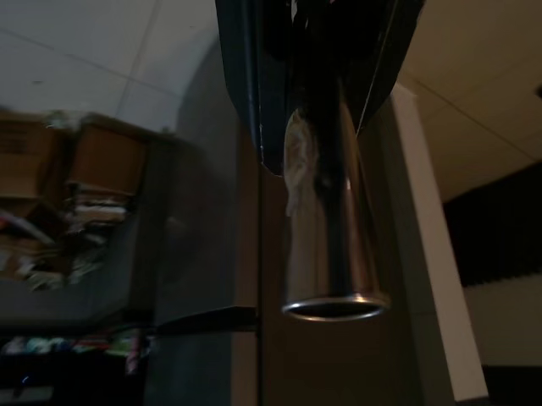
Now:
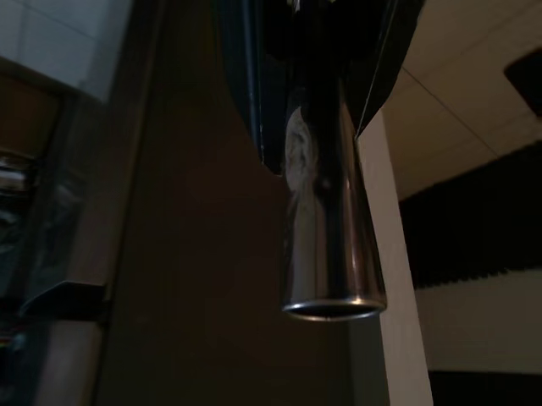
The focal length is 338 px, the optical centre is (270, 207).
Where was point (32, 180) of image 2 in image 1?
[131, 213]
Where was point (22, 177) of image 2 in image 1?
[123, 210]
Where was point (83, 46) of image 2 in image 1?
[169, 102]
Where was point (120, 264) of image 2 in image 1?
[261, 292]
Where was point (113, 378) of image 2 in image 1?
[269, 371]
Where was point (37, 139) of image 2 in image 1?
[134, 180]
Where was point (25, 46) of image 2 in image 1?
[124, 105]
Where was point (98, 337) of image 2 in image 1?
[257, 344]
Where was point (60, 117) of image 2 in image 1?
[149, 159]
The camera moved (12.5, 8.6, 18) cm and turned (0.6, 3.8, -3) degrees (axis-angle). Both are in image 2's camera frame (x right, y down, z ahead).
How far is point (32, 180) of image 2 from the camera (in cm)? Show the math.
Same point in image 1: (131, 213)
Lens distortion: small
With the camera's turn undone = (131, 213) rotated by (-0.6, -3.8, 3) degrees = (104, 209)
Disparity in x = 104 − 32 = 72 px
Pixels from centre = 104 − 270 = -166 px
Depth = (focal length × move right − pixels from centre × move ahead) / disparity = (338 × 12.5 − (-166) × 18) / 72 = (4225 − (-2988)) / 72 = 7213 / 72 = 100.2 cm
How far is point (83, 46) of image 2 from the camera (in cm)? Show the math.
Same point in image 1: (169, 102)
Lens distortion: small
With the camera's turn undone = (169, 102) rotated by (-0.6, -3.8, 3) degrees = (150, 98)
Disparity in x = 150 − 83 = 67 px
Pixels from centre = 150 − 270 = -120 px
Depth = (focal length × move right − pixels from centre × move ahead) / disparity = (338 × 12.5 − (-120) × 18) / 67 = (4225 − (-2160)) / 67 = 6385 / 67 = 95.3 cm
